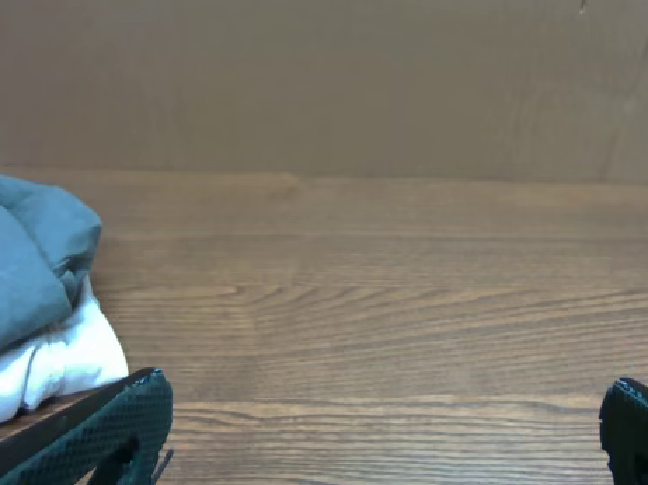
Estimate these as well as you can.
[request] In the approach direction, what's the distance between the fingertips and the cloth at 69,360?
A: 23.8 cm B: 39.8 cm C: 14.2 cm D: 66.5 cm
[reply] C
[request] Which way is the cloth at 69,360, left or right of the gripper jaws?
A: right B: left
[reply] B
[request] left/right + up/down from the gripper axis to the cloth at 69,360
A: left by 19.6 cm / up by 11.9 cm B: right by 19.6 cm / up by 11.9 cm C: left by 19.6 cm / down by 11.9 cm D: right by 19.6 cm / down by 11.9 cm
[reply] C
